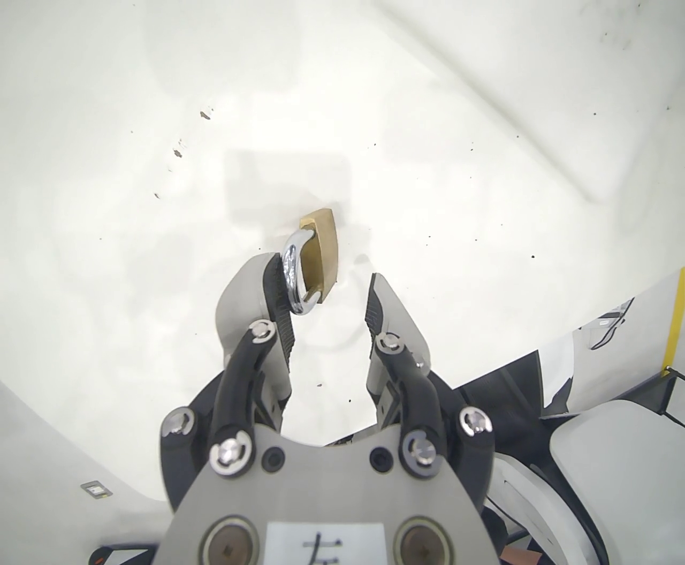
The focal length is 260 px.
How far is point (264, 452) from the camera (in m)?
0.061
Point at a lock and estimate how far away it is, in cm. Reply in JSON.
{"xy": [310, 252], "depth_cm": 12.5}
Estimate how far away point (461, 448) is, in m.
0.064
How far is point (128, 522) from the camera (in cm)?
134.3
